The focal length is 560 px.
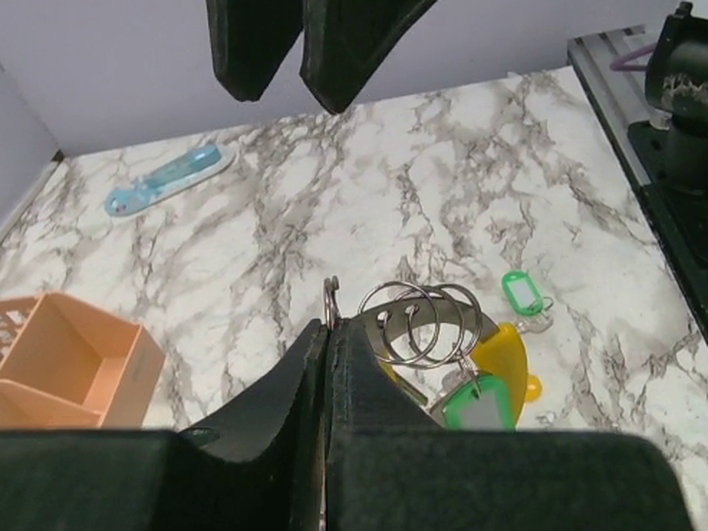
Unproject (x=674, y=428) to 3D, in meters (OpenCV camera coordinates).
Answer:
(0.197, 0.100, 0.342)

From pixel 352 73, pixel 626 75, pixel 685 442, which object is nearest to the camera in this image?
pixel 352 73

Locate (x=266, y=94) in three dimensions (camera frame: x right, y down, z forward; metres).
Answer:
(-0.119, -0.232, 0.761)

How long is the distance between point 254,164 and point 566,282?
1.296ft

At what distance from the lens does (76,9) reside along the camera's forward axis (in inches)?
27.81

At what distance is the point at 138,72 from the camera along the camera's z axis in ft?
2.496

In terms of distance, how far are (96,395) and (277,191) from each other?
27.8 centimetres

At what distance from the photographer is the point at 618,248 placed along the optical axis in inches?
17.88

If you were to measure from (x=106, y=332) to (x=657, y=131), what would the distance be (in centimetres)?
53.6

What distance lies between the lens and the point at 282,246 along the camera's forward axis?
55.7cm

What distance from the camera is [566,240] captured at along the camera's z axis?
0.474 metres

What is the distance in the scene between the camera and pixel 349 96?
0.136m

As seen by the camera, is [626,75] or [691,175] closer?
[691,175]

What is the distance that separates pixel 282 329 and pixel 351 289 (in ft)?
0.225

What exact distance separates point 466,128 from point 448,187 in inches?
4.17

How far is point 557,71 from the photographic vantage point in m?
0.674

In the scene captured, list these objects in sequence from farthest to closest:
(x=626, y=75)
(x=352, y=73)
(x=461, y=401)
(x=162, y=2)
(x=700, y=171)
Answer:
(x=162, y=2) → (x=626, y=75) → (x=700, y=171) → (x=461, y=401) → (x=352, y=73)

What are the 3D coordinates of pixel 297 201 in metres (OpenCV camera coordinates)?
(-0.060, -0.068, 0.603)

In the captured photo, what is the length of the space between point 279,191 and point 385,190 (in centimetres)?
12.3

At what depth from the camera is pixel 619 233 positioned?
0.465 metres

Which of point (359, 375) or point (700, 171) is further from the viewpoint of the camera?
point (700, 171)

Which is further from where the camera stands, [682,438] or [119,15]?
[119,15]

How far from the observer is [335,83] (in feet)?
0.434
